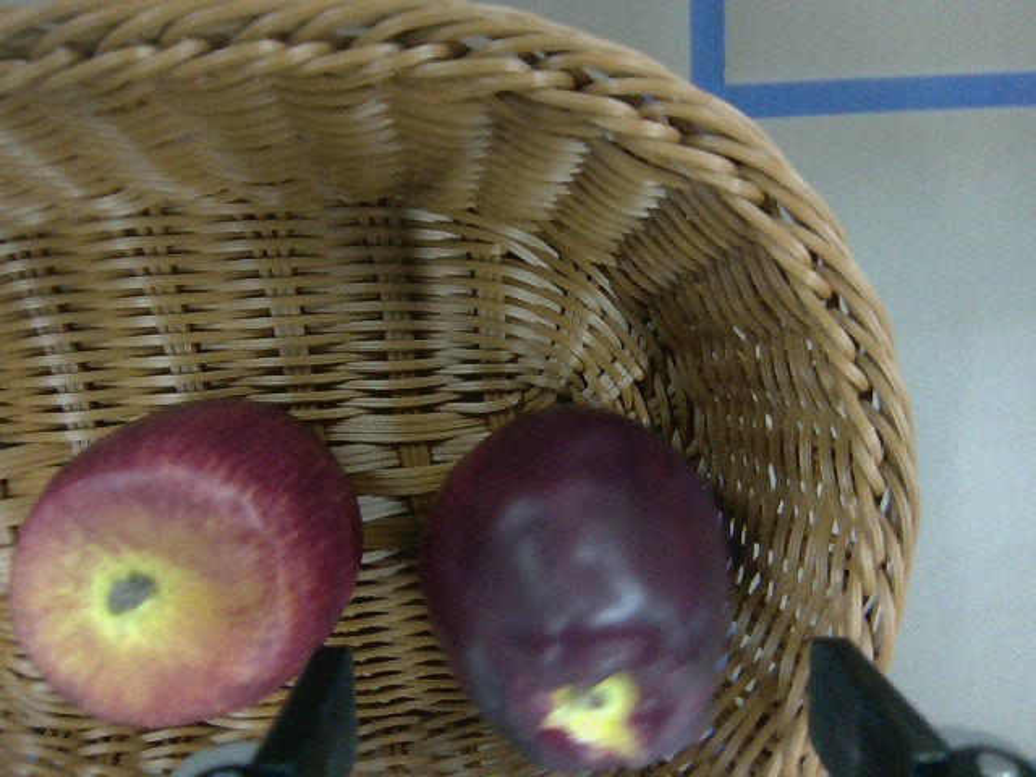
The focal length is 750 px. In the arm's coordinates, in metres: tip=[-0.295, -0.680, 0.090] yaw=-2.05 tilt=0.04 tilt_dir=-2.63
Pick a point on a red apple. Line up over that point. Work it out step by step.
Red apple: at (185, 570)
Where the gripper would land: (571, 635)
Gap right in the image: about -0.084 m
Gap up in the image: about 0.018 m
Image right, in the arm's axes = (cos(yaw), sin(yaw)) = (cos(-2.05), sin(-2.05)) = (-0.461, -0.887)
Image up, in the arm's axes = (-sin(yaw), cos(yaw)) = (0.887, -0.461)
Move = gap right * image right + gap up * image up = -0.084 * (-0.461, -0.887) + 0.018 * (0.887, -0.461) = (0.055, 0.066) m
Goal = tip + move = (-0.295, -0.680) + (0.055, 0.066) = (-0.240, -0.614) m
Distance to move = sqrt(0.055^2 + 0.066^2) = 0.086 m
Lined up before moving (within 0.02 m)? 0.086 >= 0.02, so no
